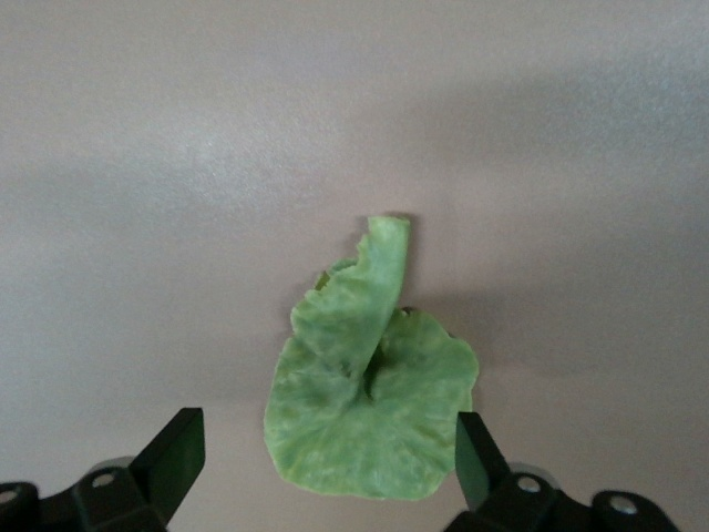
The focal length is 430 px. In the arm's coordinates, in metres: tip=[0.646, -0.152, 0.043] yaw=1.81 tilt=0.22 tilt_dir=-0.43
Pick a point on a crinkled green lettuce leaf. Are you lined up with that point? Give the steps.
Crinkled green lettuce leaf: at (372, 381)
Where the gripper would land: (347, 379)
Gap right in the image ≈ 0.011 m
Gap up in the image ≈ -0.004 m
Image right, in the arm's axes = (cos(yaw), sin(yaw)) = (cos(1.81), sin(1.81)) = (-0.237, 0.972)
Image up, in the arm's axes = (-sin(yaw), cos(yaw)) = (-0.972, -0.237)
Move = gap right × image right + gap up × image up = 0.011 × (-0.237, 0.972) + (-0.004) × (-0.972, -0.237) = (0.001, 0.012) m
Target = tip + move = (0.646, -0.152) + (0.001, 0.012) = (0.647, -0.140) m
Distance to move = √(0.001² + 0.012²) = 0.012 m
Lined up (within 0.02 m)? 0.012 < 0.02, so yes
